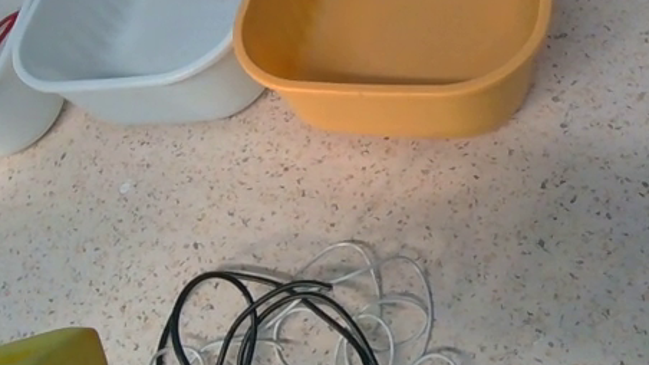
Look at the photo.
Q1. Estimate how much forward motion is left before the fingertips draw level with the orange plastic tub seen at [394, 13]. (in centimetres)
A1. Still 29.8 centimetres.

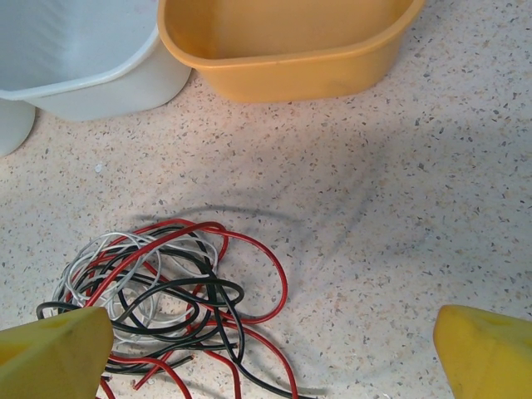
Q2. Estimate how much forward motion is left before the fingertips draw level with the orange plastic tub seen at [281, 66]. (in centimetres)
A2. Still 13.0 centimetres.

